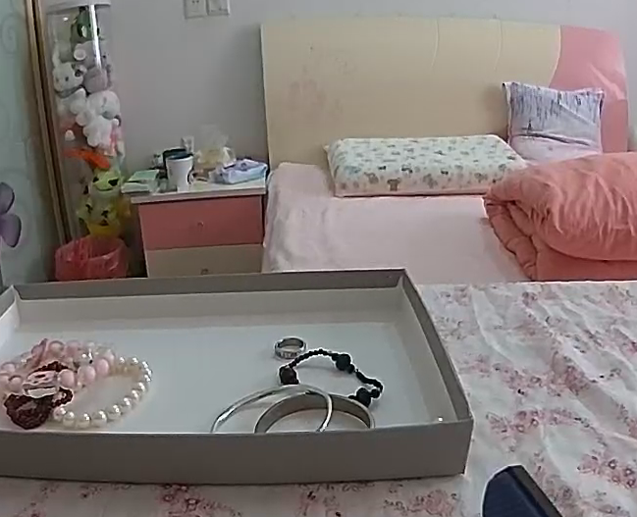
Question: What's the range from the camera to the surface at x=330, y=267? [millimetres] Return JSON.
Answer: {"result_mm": 1405}

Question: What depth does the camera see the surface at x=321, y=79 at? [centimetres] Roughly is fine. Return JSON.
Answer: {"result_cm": 223}

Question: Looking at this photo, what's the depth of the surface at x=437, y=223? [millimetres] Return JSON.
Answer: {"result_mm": 1673}

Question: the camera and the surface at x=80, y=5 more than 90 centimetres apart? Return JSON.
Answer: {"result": true}

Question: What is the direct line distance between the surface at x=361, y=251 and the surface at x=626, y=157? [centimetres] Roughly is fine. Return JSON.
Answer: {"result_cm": 72}

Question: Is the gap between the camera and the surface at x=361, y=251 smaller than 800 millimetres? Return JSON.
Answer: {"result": false}

